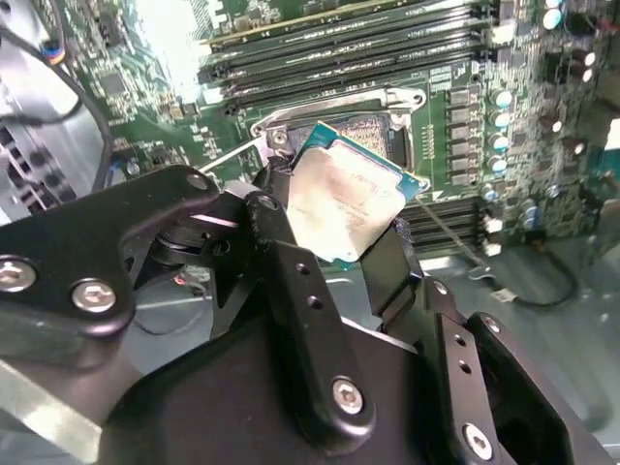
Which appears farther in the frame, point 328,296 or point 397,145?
point 397,145

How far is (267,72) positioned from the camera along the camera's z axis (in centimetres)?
20.9

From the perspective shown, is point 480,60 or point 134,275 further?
point 480,60

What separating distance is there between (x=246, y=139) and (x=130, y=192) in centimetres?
15.7

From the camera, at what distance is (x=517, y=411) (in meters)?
0.09

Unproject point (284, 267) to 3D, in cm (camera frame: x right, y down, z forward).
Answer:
(-0.5, 0.8, 8.3)

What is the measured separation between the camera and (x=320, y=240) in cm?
15.2

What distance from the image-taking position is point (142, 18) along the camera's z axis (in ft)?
0.65

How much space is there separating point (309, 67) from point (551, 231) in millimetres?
199

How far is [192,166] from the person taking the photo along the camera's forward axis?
0.25 meters

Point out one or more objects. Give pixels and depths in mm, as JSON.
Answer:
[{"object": "cpu", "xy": [343, 200], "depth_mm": 141}]

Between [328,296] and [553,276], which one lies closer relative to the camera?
[328,296]

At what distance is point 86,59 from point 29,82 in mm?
52

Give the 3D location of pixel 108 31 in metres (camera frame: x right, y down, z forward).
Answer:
(-0.107, -0.106, 0.202)

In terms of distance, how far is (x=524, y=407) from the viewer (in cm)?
9.1

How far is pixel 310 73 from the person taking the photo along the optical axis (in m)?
0.21

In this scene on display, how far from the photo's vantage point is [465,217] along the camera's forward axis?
0.26 metres

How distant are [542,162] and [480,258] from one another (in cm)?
7.6
